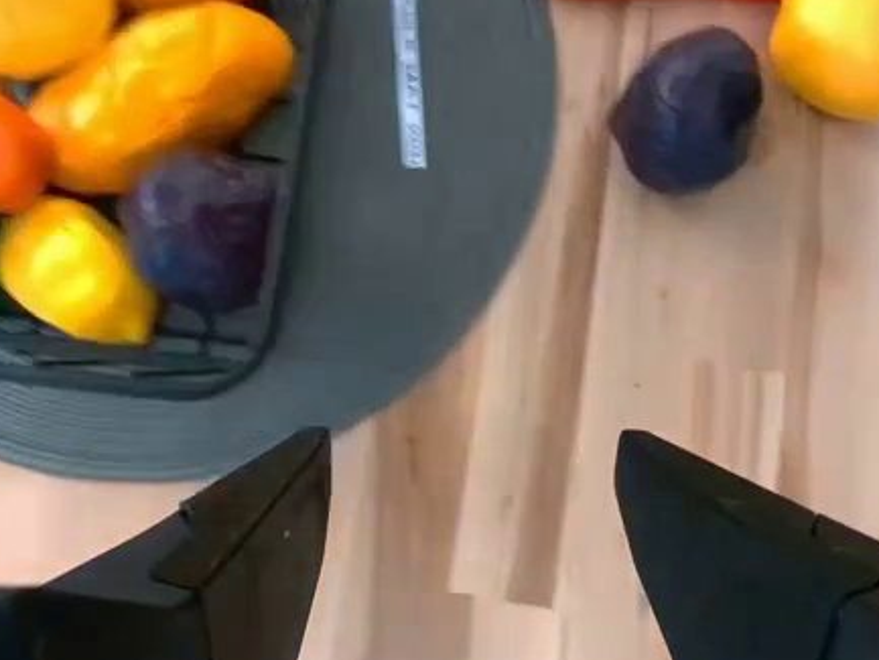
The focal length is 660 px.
Question: Which side edge, left or right, would the yellow lemon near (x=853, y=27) leave the frame through if it took the shortest horizontal path out?
Answer: right

Question: A hand reaching in from which edge of the photo is less likely to knock the yellow lemon, right or left?
Answer: left

